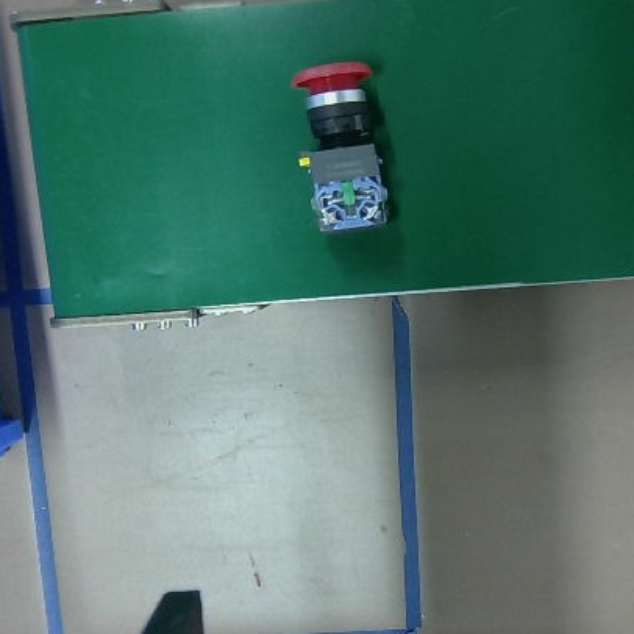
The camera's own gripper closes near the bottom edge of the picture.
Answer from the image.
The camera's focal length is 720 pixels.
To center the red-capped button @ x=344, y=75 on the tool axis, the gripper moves three centimetres left and seventeen centimetres up.
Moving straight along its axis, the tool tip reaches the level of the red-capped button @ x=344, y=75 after twenty-two centimetres.
